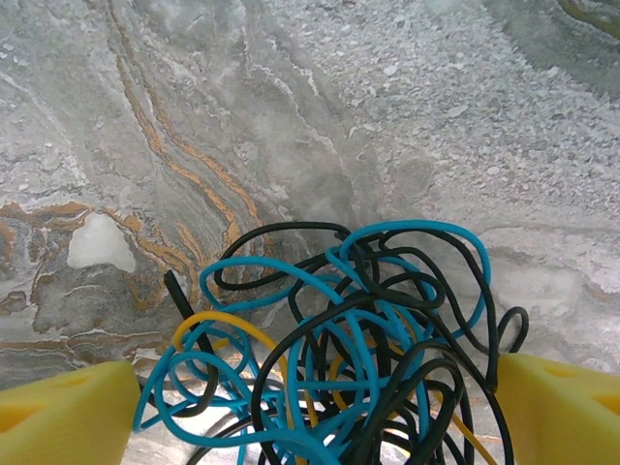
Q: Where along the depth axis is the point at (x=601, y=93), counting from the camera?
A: 109 millimeters, roughly.
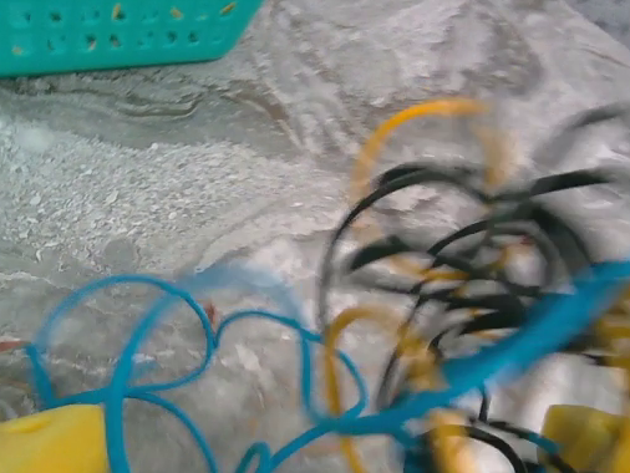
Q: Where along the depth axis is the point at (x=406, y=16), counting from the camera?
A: 327 millimeters, roughly.
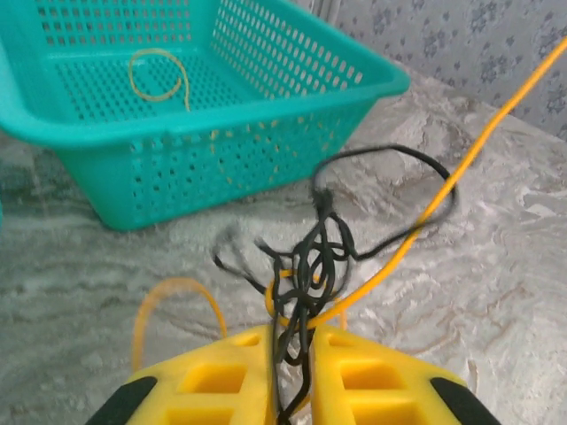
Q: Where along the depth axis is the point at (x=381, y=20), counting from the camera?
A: 684 millimeters, roughly.
